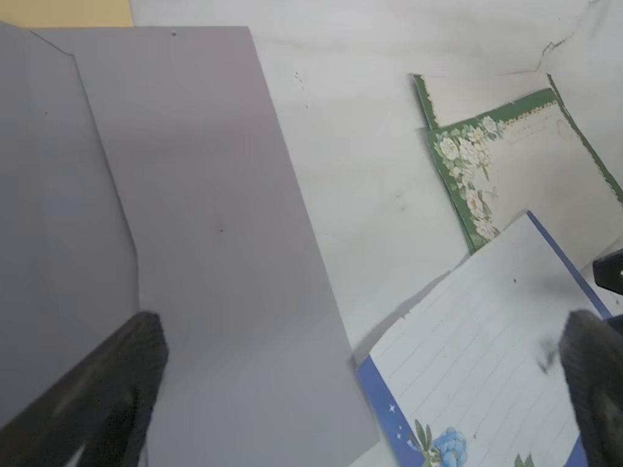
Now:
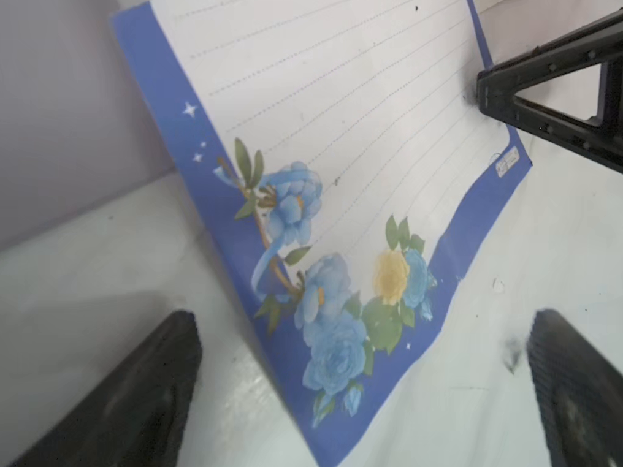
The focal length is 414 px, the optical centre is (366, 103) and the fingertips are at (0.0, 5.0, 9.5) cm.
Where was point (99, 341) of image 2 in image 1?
out of view
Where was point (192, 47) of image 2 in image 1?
[389, 370]
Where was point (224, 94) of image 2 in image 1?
[406, 393]
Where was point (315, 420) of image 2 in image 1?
out of view
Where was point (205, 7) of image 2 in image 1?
[392, 342]
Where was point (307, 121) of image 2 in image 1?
[451, 397]
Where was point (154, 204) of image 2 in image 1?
[373, 461]
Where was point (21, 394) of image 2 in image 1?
out of view
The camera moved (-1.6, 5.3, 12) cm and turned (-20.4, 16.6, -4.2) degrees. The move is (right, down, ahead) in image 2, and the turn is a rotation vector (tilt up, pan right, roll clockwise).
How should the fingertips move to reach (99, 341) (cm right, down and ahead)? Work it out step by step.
Match in image 1: out of view, so can't triangulate
Depth by eye ≈ 8.6 cm
Right of the camera ≈ -5.6 cm
Down from the camera ≈ 4.7 cm
Offset = (right, down, depth) - fingertips = (-5.6, 4.7, 8.6) - (0.0, 5.0, 9.5) = (-5.6, -0.3, -0.9) cm
Between the fingers? no
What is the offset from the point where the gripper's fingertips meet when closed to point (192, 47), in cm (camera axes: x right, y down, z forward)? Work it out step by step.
Match in image 1: (389, 370)
Lens distortion: small, but non-square pixels can throw off triangulation
Depth by eye ≈ 10.1 cm
Right of the camera = (x - centre x) * depth / focal length = (192 - 366) * 10.1 / 414 = -4.2 cm
Down from the camera = (y - centre y) * depth / focal length = (47 - 103) * 10.1 / 414 = -1.4 cm
Offset = (right, down, depth) - fingertips = (-4.2, -1.4, 10.1) - (0.0, 5.0, 9.5) = (-4.2, -6.4, 0.6) cm
Between the fingers? no
